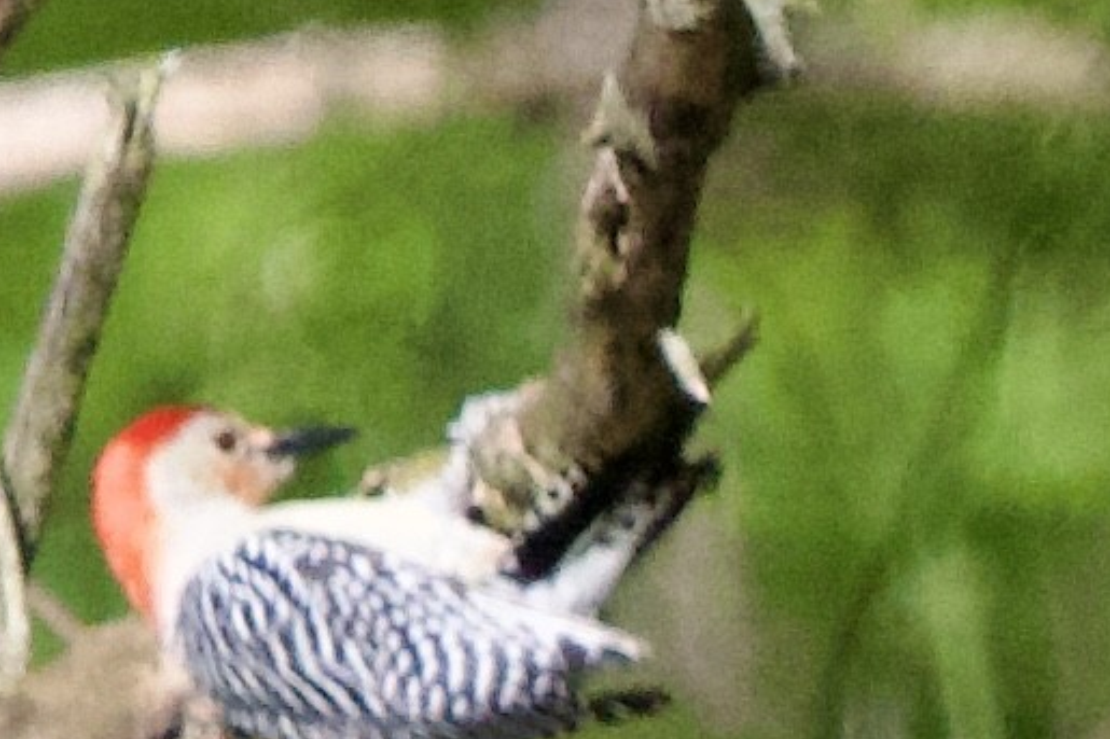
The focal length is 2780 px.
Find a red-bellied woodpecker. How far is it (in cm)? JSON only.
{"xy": [335, 602], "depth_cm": 69.6}
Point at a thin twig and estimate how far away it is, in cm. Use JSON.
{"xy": [59, 354], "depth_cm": 70.3}
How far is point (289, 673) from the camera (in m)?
0.67
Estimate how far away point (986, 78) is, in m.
0.78
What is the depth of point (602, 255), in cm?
55.7
